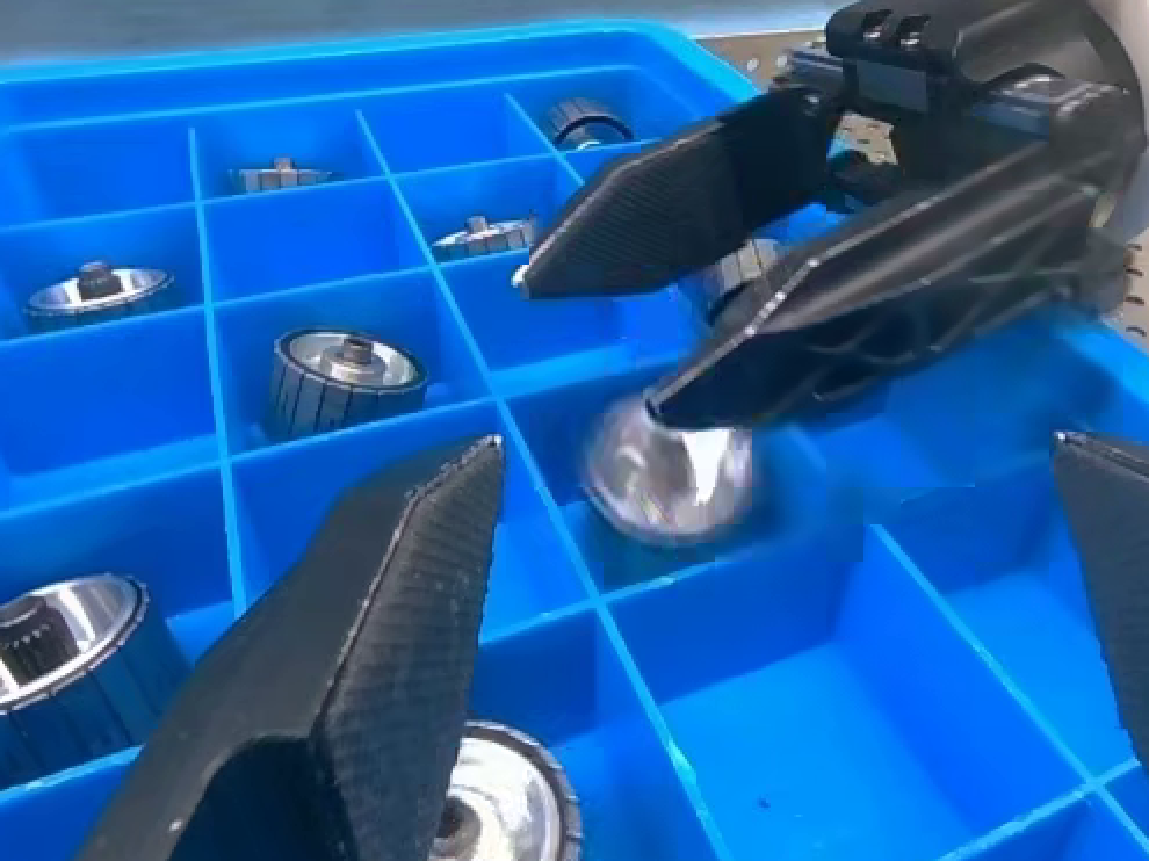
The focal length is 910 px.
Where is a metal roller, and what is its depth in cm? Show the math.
Location: (335, 377)
Endpoints: (272, 385), (425, 385)
Size in the image = 425 - 272 = 153 px
Real size ≈ 3.4 cm
Depth = focal length · real size / size in the image = 910 · 3.4 / 153 = 20.2 cm
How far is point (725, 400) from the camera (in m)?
0.141
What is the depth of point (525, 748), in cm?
13.9
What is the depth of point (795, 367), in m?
0.139
